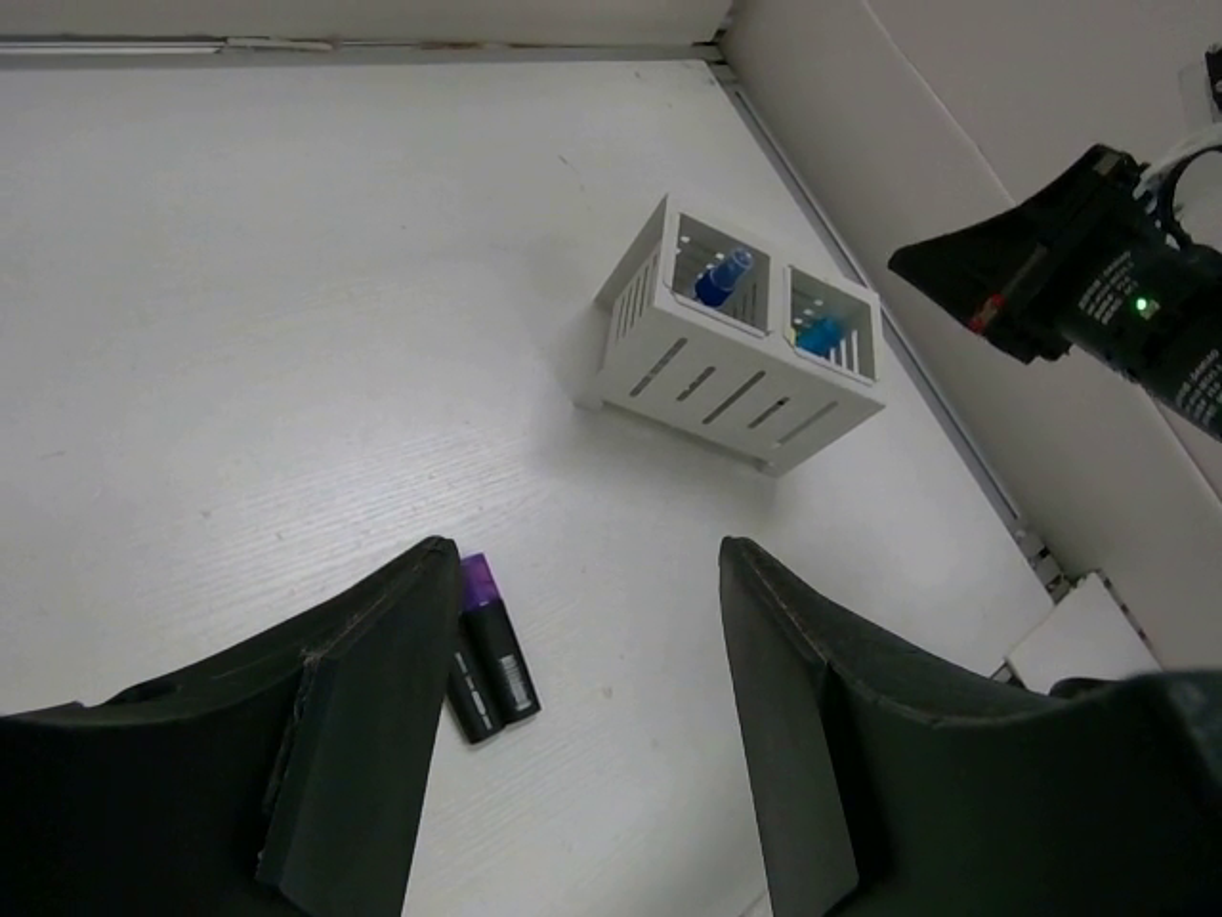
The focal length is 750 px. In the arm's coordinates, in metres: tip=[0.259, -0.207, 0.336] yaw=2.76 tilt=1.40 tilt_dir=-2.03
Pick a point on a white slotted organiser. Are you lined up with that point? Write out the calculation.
White slotted organiser: at (722, 373)
Where the gripper would land, going straight down: (357, 755)
Error right in the picture ≈ 0.192 m
Error up in the picture ≈ 0.247 m
Picture right, in the arm's axes = (cos(yaw), sin(yaw)) = (cos(2.76), sin(2.76)) = (-0.928, 0.372)
Picture up, in the arm's axes = (-sin(yaw), cos(yaw)) = (-0.372, -0.928)
Move = error right · picture right + error up · picture up = 0.192 · (-0.928, 0.372) + 0.247 · (-0.372, -0.928) = (-0.270, -0.158) m
Target = tip + move = (0.259, -0.207) + (-0.270, -0.158) = (-0.011, -0.365) m
Length of the move = √((-0.270)² + (-0.158)²) = 0.313 m
Lined up (within 0.02 m)? 0.313 ≥ 0.02, so no
